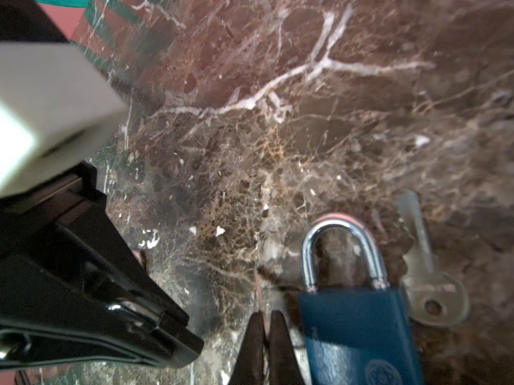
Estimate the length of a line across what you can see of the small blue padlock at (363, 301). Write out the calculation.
True size ≈ 3.7 cm
Opposite edges: (301, 312), (404, 294)
Apparent size = √((404 − 301)² + (312 − 294)²) = 105 px
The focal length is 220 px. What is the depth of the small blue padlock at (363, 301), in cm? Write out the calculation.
Depth = focal length × true size / apparent size = 220 × 3.7 / 105 = 7.8 cm
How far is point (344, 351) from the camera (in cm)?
7.4
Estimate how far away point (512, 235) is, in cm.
6.3
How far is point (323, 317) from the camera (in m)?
0.079
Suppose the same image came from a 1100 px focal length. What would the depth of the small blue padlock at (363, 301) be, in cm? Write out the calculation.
Depth = focal length × true size / apparent size = 1100 × 3.7 / 105 = 38.8 cm
